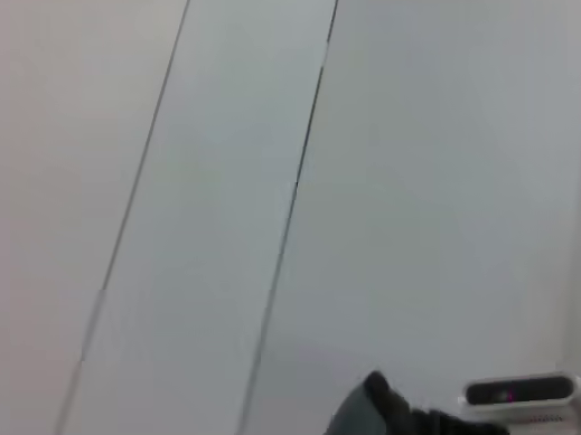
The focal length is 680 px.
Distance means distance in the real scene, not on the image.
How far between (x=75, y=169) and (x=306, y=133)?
0.436 metres

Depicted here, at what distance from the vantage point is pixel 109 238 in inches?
25.55

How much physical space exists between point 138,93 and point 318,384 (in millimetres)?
423

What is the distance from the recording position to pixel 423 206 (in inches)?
36.14

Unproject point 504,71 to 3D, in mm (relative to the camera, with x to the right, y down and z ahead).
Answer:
(304, -209, 974)

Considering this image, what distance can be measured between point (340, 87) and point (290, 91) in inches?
3.91

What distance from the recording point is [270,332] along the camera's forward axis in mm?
886

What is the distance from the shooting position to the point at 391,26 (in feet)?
3.391

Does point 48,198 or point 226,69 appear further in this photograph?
point 226,69

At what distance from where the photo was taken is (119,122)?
25.87 inches

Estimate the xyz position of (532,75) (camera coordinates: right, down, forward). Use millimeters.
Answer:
(340, -201, 964)

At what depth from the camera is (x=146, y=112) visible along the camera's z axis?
27.27 inches

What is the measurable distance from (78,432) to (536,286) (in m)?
0.564

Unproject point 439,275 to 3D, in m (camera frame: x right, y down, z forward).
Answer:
(0.192, 0.075, 0.885)

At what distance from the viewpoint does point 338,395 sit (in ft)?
2.802

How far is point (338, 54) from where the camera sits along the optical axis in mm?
1025

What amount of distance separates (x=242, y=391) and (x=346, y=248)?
0.229 metres

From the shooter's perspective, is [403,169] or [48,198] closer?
[48,198]

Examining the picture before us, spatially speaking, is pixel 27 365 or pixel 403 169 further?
pixel 403 169

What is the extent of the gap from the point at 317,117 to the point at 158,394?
461 millimetres

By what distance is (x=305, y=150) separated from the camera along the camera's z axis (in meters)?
0.971
